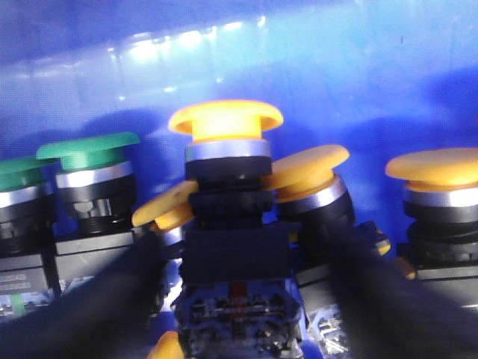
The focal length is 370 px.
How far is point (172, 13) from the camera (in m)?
0.16
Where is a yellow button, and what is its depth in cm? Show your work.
Position in the image: (228, 119)
Opposite edges: (169, 123), (282, 117)
Size in the image = sqrt((282 - 169)^2 + (123 - 117)^2) = 113 px
True size: about 3.7 cm
Depth = focal length * true size / size in the image = 370 * 3.7 / 113 = 12.1 cm
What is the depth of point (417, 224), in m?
0.14
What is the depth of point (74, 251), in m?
0.14
